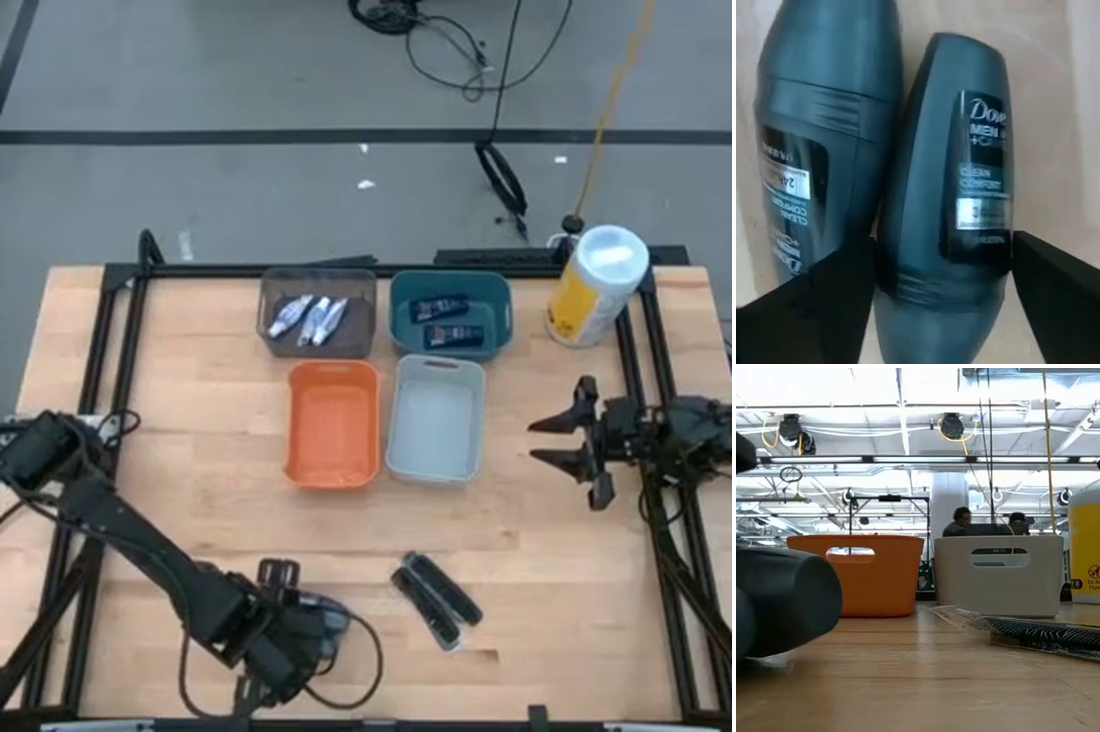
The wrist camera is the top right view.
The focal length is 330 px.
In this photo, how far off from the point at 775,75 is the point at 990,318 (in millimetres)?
96

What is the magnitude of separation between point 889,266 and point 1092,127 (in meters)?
0.099

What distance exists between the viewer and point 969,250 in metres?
0.094

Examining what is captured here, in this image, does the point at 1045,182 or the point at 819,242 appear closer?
the point at 819,242

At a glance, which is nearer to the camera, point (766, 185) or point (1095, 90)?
point (766, 185)

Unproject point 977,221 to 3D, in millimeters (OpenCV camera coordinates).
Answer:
(17, 11, 94)

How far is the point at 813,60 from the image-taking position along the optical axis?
0.089 m

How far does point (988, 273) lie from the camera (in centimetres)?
9.6

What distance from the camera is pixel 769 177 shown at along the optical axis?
0.097 metres

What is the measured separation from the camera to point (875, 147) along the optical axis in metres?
0.097

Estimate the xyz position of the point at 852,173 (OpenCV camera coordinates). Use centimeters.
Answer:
(-1.9, -0.2, 9.5)

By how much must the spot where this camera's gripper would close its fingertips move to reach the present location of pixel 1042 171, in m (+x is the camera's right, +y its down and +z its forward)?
(0.043, -0.024, 0.026)

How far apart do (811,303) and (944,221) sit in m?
0.044

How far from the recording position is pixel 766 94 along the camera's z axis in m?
0.093

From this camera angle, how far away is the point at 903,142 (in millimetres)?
97

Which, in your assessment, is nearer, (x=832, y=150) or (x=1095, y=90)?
(x=832, y=150)

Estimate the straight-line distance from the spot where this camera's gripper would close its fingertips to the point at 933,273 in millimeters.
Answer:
18

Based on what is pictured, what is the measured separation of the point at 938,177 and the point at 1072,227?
0.077m

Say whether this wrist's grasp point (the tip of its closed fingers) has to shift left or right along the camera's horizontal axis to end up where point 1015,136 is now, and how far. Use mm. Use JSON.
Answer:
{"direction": "right", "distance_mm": 31}

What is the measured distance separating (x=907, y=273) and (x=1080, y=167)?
3.43 inches

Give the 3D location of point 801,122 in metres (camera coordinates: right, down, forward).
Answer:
(-0.033, -0.016, 0.091)

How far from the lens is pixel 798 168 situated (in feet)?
0.304

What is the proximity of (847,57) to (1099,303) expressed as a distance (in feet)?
0.275

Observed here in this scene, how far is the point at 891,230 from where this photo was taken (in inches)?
3.77

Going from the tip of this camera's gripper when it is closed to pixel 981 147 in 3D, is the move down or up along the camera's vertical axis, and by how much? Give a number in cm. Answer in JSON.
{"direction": "up", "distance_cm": 3.0}
